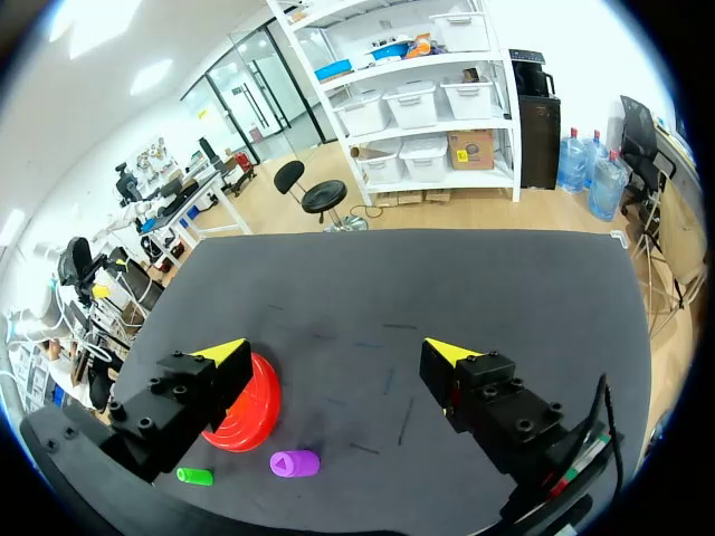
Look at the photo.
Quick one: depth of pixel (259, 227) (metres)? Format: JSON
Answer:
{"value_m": 2.27}
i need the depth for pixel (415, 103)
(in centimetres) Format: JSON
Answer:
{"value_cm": 103}
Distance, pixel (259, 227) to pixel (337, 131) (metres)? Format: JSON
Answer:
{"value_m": 1.31}
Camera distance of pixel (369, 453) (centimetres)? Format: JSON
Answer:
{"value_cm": 19}
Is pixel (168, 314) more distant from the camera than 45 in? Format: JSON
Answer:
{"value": false}
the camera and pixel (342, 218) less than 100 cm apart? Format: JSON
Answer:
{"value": false}
